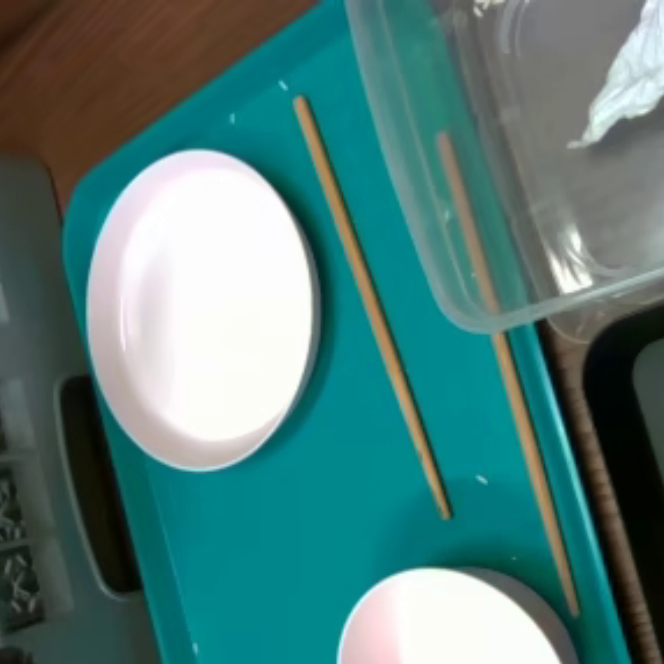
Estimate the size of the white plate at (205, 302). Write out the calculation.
True size ≈ 18.4 cm
Edge pixels: (203, 152), (203, 470)
Size in the image = 470 - 152 = 318 px
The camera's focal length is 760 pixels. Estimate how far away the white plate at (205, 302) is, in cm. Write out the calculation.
Distance from the camera = focal length * true size / size in the image = 760 * 18.4 / 318 = 44.0 cm
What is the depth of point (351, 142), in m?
0.398
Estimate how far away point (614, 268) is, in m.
0.330
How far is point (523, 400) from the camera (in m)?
0.355
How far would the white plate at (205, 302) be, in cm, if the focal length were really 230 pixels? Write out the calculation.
Distance from the camera = focal length * true size / size in the image = 230 * 18.4 / 318 = 13.3 cm
